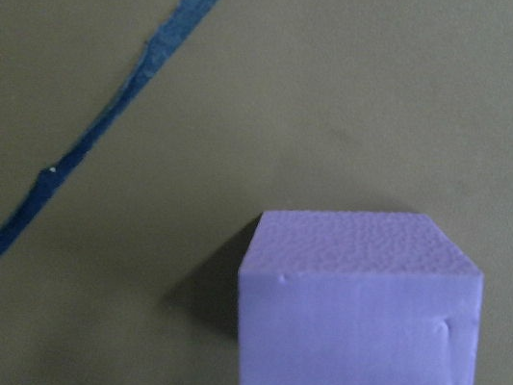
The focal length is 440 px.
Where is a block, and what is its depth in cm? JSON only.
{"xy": [360, 301], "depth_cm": 11.2}
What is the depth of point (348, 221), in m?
0.15
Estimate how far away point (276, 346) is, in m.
0.11
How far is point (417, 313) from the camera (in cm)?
11.2
